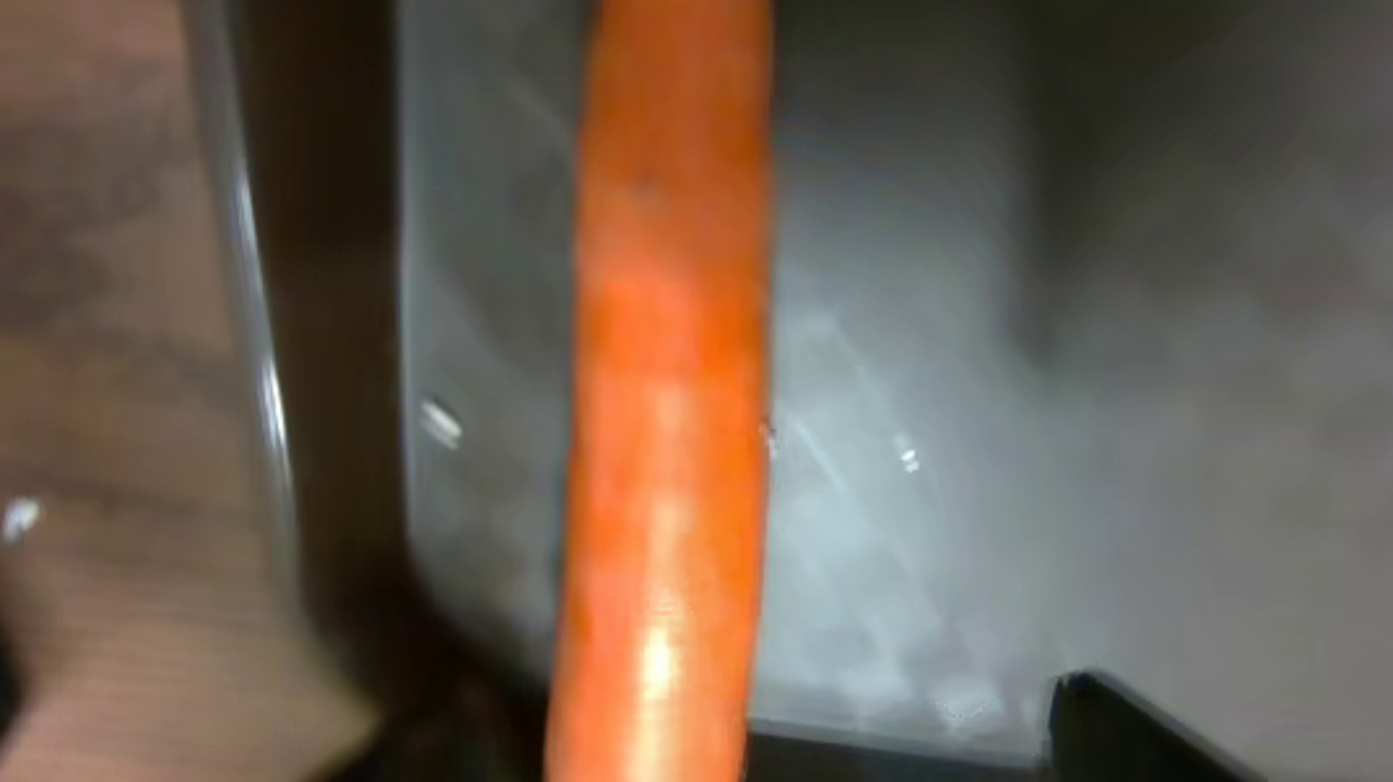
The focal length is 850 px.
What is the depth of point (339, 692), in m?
0.156
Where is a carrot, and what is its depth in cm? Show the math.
Location: (666, 419)
Edges: (574, 412), (761, 423)
Apparent size = √((761 - 574)² + (423 - 412)²) = 187 px
Actual size ≈ 2.1 cm
Depth = focal length · actual size / apparent size = 850 · 2.1 / 187 = 9.5 cm
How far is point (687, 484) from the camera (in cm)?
9.3
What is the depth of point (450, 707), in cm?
8.2
